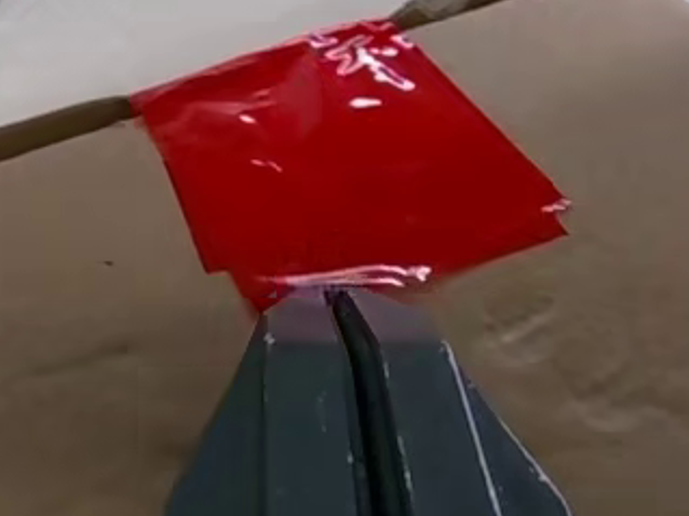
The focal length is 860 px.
Is the spot at pixel 616,335 nearer the camera than the spot at pixel 415,374, or is it the reverse?
=> the spot at pixel 415,374
The spot at pixel 18,160 or the spot at pixel 646,33, which one's closer?
=> the spot at pixel 18,160
How far does the camera sit from the spot at pixel 355,497, in inches?
=> 2.5 inches
